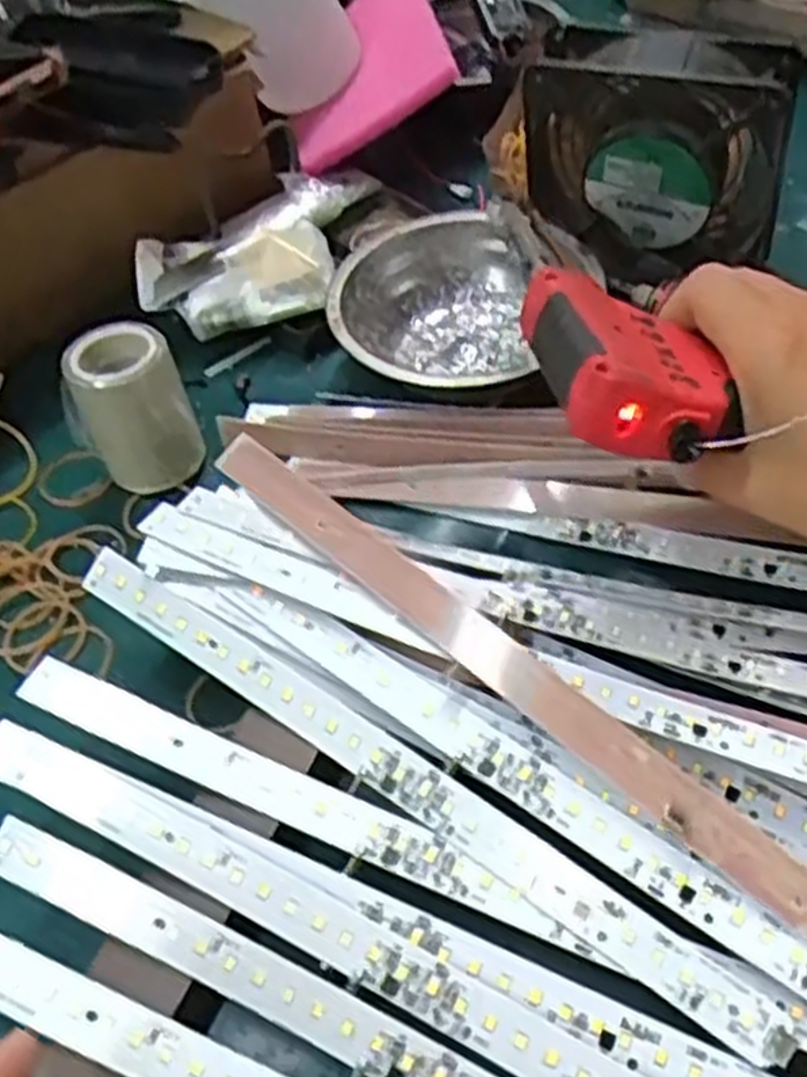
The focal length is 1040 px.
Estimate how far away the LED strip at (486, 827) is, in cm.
34.7
